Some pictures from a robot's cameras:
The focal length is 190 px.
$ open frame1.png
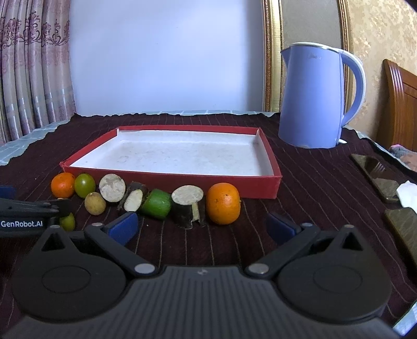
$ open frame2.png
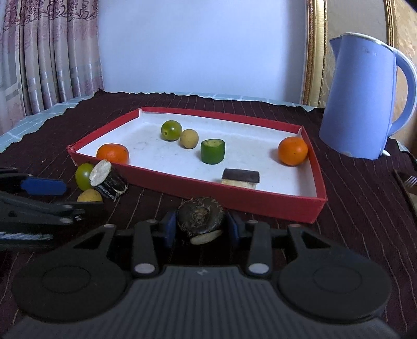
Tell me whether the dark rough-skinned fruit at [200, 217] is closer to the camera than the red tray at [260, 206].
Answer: yes
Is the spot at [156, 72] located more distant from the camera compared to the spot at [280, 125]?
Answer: yes
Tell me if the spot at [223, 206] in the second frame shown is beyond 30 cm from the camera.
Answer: no
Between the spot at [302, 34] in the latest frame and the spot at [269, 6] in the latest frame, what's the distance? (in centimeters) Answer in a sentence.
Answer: The direct distance between the spot at [302, 34] in the latest frame and the spot at [269, 6] in the latest frame works out to 18.4 cm.
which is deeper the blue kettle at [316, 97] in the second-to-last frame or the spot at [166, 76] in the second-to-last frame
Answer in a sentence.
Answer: Of the blue kettle at [316, 97] in the second-to-last frame and the spot at [166, 76] in the second-to-last frame, the more remote from the camera is the spot at [166, 76] in the second-to-last frame.
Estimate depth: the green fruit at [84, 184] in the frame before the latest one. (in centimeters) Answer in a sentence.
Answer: Along the camera's viewing axis, the green fruit at [84, 184] in the frame before the latest one is 22.3 cm out.
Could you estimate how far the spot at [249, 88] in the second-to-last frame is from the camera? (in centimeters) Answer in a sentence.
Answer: The spot at [249, 88] in the second-to-last frame sits 84.5 cm from the camera.
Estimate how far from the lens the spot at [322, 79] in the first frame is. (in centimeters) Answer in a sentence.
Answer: The spot at [322, 79] in the first frame sits 30.6 cm from the camera.
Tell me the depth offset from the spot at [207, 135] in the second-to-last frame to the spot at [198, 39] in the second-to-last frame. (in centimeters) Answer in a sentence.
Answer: Subtracting the depth of the spot at [207, 135] in the second-to-last frame from that of the spot at [198, 39] in the second-to-last frame gives 39.5 cm.
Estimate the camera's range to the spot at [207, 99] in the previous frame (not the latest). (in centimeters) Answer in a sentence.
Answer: The z-distance from the camera to the spot at [207, 99] in the previous frame (not the latest) is 91.7 cm.
